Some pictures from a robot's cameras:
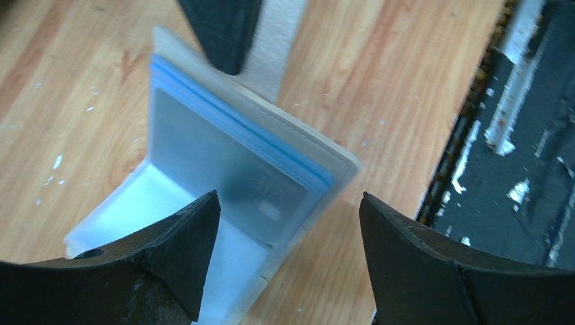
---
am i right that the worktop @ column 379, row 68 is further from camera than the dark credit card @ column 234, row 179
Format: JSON {"estimate": true}
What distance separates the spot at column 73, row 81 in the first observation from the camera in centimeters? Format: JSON {"estimate_cm": 18.8}
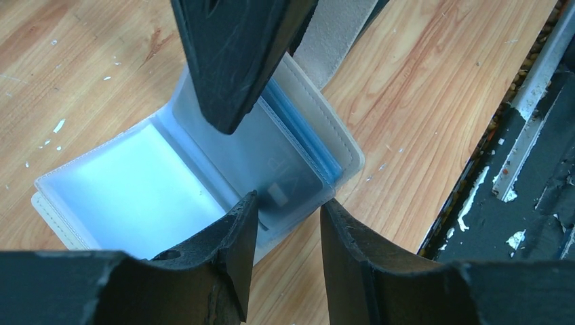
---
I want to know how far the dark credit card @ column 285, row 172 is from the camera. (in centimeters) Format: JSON {"estimate_cm": 13.6}
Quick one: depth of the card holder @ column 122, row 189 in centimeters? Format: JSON {"estimate_cm": 15.5}
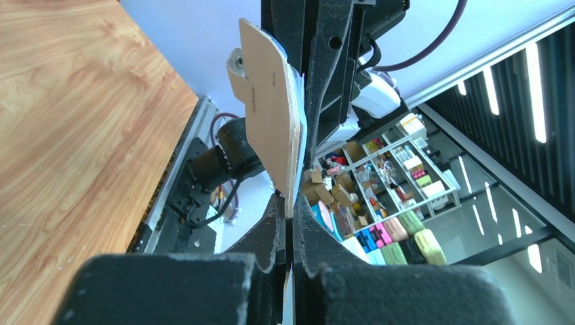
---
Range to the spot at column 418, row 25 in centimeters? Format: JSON {"estimate_cm": 68.4}
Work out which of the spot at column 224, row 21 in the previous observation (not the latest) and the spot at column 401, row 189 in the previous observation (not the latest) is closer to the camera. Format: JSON {"estimate": "spot at column 224, row 21 in the previous observation (not the latest)"}
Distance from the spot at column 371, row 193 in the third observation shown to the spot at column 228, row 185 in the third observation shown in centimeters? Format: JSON {"estimate_cm": 455.1}
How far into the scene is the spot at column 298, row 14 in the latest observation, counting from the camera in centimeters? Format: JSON {"estimate_cm": 18.1}
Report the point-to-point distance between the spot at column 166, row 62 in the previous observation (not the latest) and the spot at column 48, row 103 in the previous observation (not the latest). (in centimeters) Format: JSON {"estimate_cm": 7.1}
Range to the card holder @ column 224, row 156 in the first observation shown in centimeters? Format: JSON {"estimate_cm": 13.3}
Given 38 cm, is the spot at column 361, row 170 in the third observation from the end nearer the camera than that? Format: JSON {"estimate": true}
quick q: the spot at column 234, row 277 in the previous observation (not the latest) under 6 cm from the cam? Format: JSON {"estimate": false}
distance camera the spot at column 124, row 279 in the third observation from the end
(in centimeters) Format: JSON {"estimate_cm": 6.3}
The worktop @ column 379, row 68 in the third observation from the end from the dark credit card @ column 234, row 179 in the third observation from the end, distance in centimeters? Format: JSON {"estimate_cm": 11.4}
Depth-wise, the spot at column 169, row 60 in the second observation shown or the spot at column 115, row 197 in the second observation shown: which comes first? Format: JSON {"estimate": "spot at column 115, row 197 in the second observation shown"}
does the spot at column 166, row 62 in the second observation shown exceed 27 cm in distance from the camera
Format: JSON {"estimate": false}
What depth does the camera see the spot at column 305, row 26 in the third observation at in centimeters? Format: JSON {"estimate_cm": 18.4}
